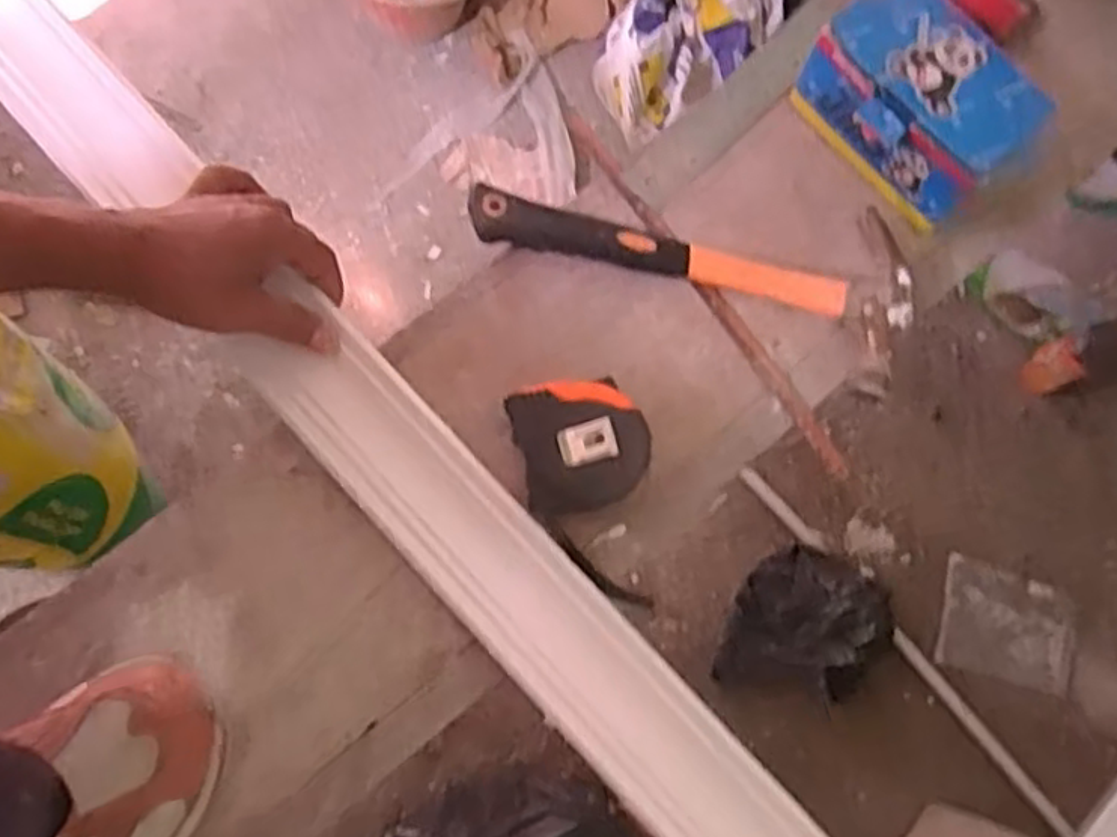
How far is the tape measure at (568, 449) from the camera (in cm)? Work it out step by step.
Endpoints: (566, 379), (600, 511)
Actual size ~ 8.3 cm
Size in pixels = sqrt((600 - 566)**2 + (511 - 379)**2) = 136 px
Focal length ~ 940 px
Depth = focal length * actual size / size in pixels = 940 * 8.3 / 136 = 57.4 cm
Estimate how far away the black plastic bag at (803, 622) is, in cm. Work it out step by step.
Endpoints: (723, 626), (895, 626)
Actual size ~ 24.2 cm
Size in pixels = 895 - 723 = 172 px
Depth = focal length * actual size / size in pixels = 940 * 24.2 / 172 = 132.3 cm
